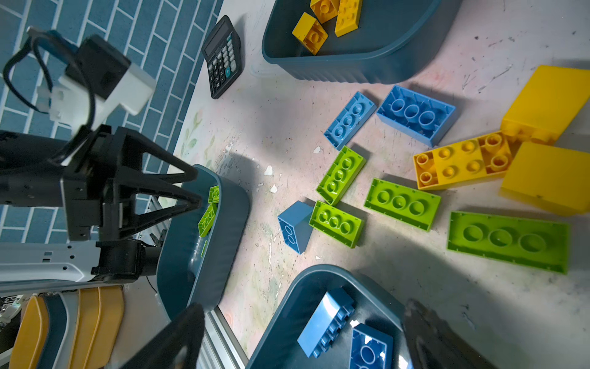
Operator: To stack the lime green lego at 529,242 on top of the blue brick at 359,109, which way across the picture must the lime green lego at 529,242 be moved, left or right?
Robot: Left
Operator: Is this statement true or false: the lime green lego at 529,242 is not to the right of the green brick at 349,162?
Robot: False
Operator: Compared with the lime green lego at 529,242, does the green brick at 349,162 need the focus ring turned more toward minimum focus?
Robot: No
Operator: In the camera's view, shifting the gripper which way, left or right, would narrow the sideways gap to the green brick at 349,162?
Robot: Right
